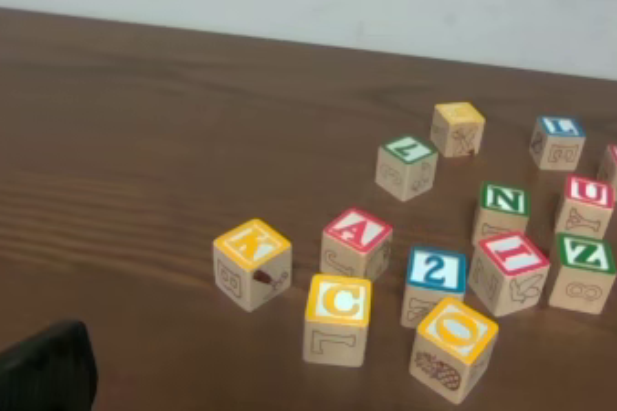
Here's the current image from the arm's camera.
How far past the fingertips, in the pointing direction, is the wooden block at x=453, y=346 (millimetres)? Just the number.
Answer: 128
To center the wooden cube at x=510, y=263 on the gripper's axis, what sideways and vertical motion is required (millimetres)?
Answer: right: 72, down: 122
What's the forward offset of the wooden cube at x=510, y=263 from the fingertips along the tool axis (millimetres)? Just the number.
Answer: 183
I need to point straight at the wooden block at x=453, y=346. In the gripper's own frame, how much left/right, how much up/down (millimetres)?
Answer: right: 36, down: 125
